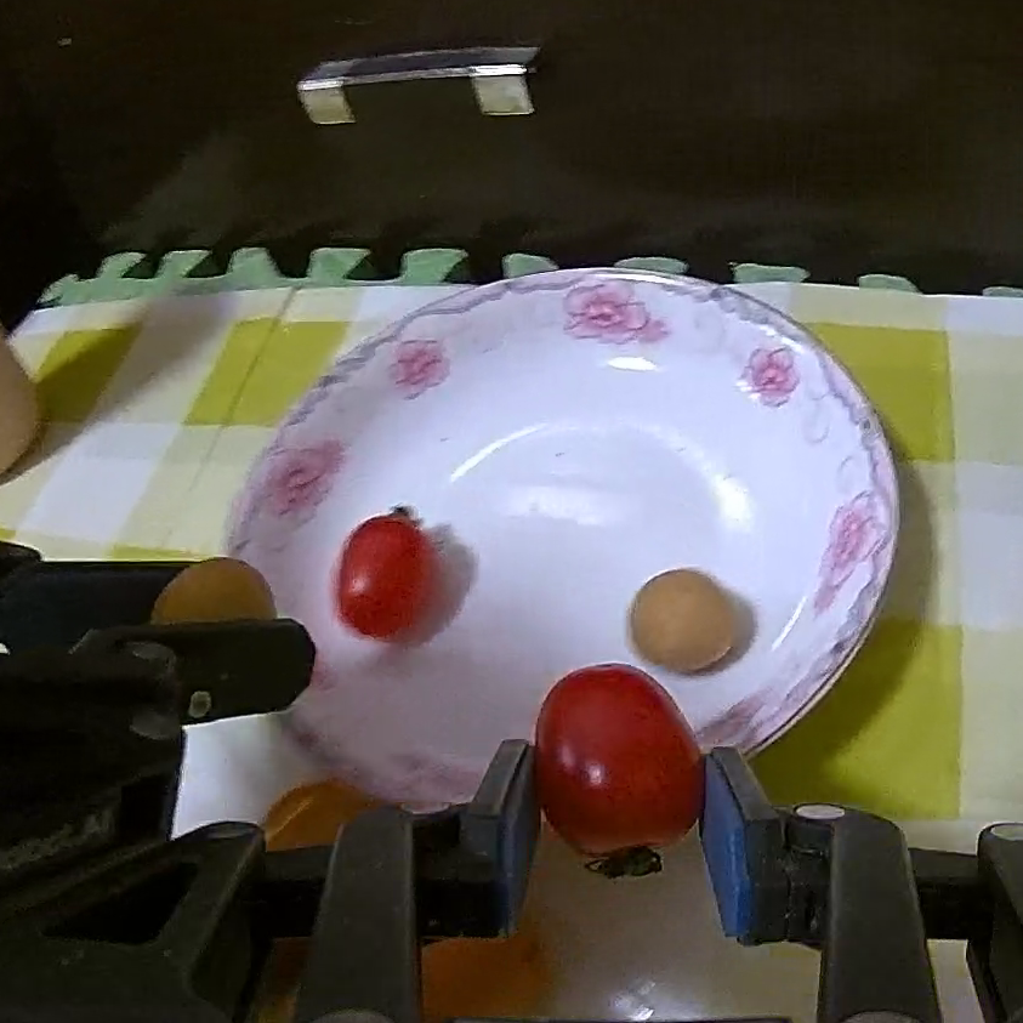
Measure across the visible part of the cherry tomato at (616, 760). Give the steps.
True size ≈ 3.0 cm
Edge pixels: (601, 666), (630, 847)
Size in the image = √((630 − 601)² + (847 − 666)²) = 183 px
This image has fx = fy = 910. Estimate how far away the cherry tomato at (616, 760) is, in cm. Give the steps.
Depth = focal length × true size ÷ size in the image = 910 × 3.0 ÷ 183 = 14.9 cm
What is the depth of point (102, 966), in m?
0.06
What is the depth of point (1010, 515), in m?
0.25
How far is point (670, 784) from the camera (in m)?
0.14
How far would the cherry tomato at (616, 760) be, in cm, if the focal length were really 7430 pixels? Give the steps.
Depth = focal length × true size ÷ size in the image = 7430 × 3.0 ÷ 183 = 121.8 cm
